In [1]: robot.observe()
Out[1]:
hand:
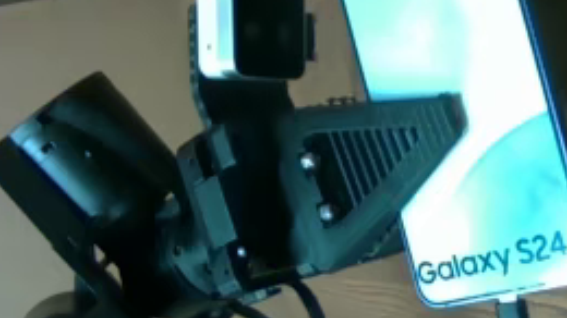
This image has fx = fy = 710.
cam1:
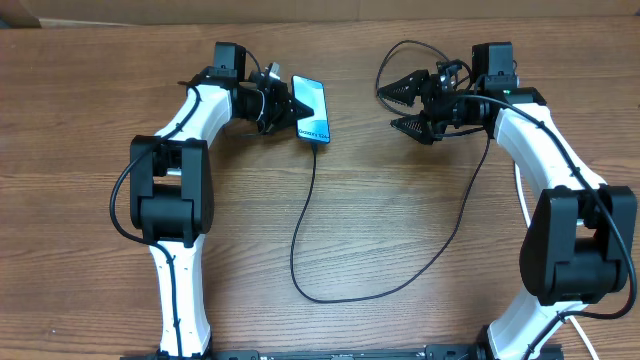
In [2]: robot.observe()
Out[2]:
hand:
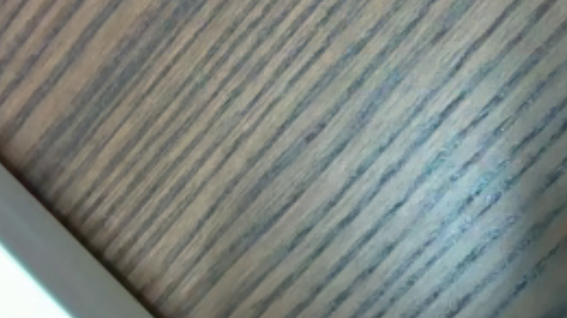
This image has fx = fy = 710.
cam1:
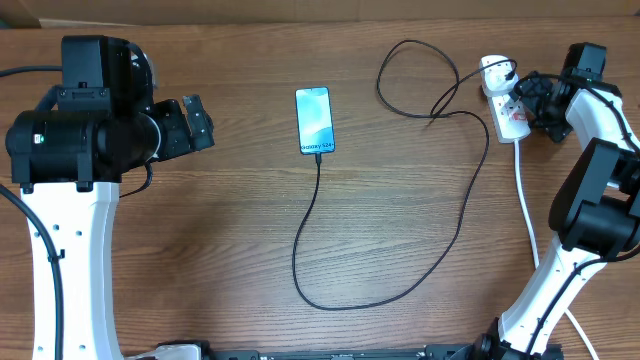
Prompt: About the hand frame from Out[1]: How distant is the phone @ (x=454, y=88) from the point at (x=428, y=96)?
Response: Around 1.0 cm.

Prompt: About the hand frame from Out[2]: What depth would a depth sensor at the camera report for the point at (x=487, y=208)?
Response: The point at (x=487, y=208) sits about 10.8 cm away.

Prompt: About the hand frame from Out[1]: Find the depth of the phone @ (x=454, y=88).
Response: The depth is 25.0 cm.

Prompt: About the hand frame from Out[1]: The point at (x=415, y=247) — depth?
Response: 26.9 cm from the camera.

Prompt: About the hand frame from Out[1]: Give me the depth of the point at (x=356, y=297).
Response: About 65.3 cm from the camera.

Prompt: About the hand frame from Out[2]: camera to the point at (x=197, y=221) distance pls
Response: I'd say 13.0 cm.

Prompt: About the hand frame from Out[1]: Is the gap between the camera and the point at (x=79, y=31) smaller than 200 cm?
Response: yes

